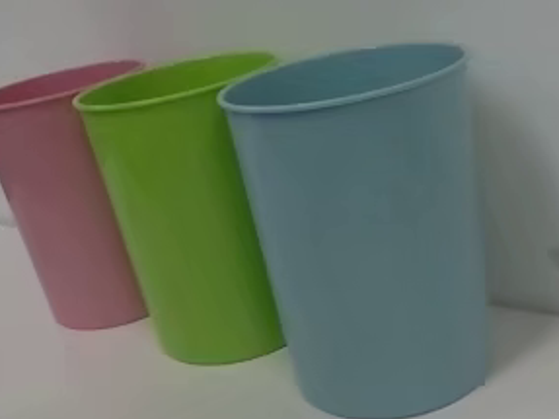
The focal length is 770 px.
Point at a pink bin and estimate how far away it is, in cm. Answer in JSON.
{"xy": [41, 154], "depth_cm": 65.5}
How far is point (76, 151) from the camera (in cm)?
65.5
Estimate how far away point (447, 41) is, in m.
0.563
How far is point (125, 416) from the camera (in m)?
0.584
